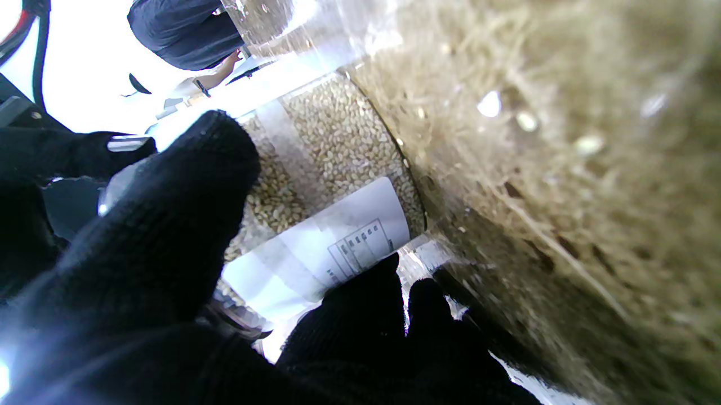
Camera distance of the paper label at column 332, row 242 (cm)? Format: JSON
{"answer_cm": 10.5}
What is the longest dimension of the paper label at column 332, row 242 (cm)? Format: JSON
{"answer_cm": 6.1}
